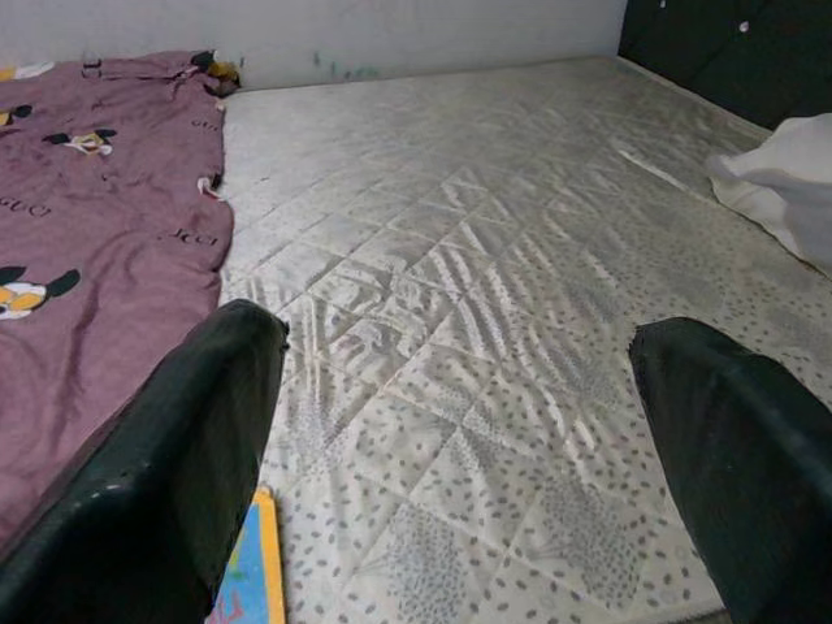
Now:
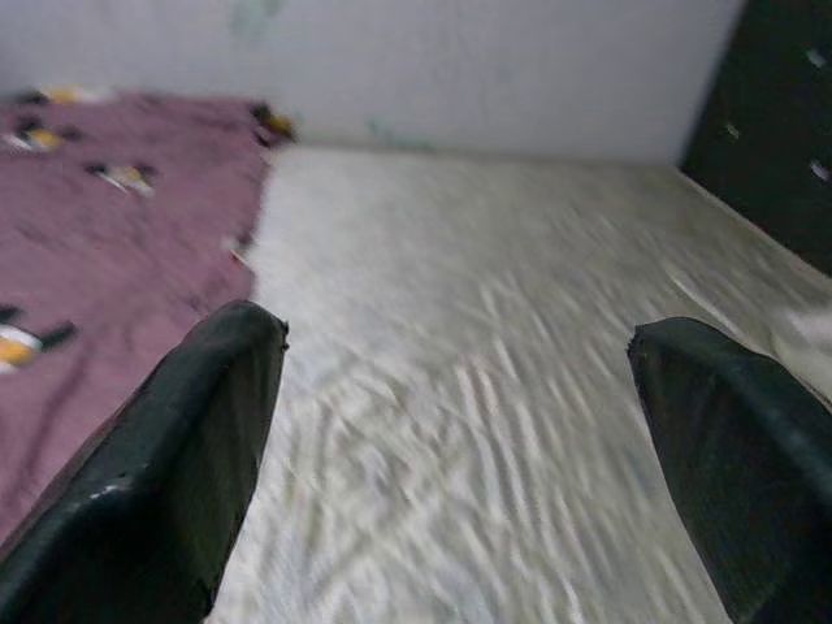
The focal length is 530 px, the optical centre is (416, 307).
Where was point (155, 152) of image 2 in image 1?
[110, 115]
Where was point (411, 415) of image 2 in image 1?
[396, 294]
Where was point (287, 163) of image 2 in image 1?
[239, 106]
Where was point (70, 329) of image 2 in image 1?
[73, 274]
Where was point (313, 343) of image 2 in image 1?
[297, 253]
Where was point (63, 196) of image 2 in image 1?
[32, 168]
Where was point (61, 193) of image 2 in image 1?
[29, 165]
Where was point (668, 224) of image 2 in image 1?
[612, 105]
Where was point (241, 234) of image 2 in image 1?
[210, 175]
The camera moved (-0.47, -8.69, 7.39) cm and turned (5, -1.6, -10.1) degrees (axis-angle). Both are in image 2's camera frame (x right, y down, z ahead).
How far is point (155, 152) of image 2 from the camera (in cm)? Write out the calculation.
In image 1: (110, 115)
Lens distortion: small
With the camera's turn undone = (110, 115) rotated by (-5, 1.6, 10.1) degrees = (171, 121)
Disparity in y = 121 − 152 = -31 px
Pixels from centre = 121 − 307 = -186 px
Depth = (focal length × move down − pixels from centre × move ahead) ÷ disparity = (530 × (-8.69) − (-186) × 7.39) ÷ (-31) = (-4605.7 − (-1374.54)) ÷ (-31) = -3231.16 ÷ (-31) = 104.2 cm
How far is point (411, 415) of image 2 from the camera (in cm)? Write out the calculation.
In image 1: (396, 294)
Lens distortion: small
With the camera's turn undone = (396, 294) rotated by (-5, 1.6, 10.1) degrees = (409, 338)
Disparity in y = 338 − 415 = -77 px
Pixels from centre = 338 − 307 = 31 px
Depth = (focal length × move down − pixels from centre × move ahead) ÷ disparity = (530 × (-8.69) − 31 × 7.39) ÷ (-77) = (-4605.7 − 229.09) ÷ (-77) = -4834.79 ÷ (-77) = 62.8 cm
